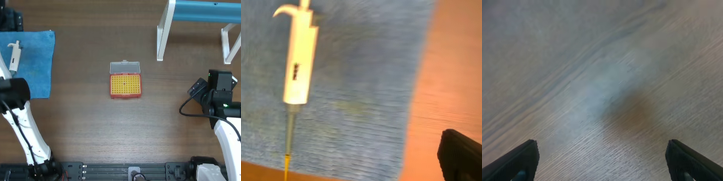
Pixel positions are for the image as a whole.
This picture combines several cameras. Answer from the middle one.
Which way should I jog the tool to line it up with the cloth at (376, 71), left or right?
Right.
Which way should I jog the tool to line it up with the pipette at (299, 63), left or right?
Left.
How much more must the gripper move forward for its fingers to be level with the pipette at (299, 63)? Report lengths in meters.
0.19m.
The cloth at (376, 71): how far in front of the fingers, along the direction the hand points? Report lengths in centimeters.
21cm.
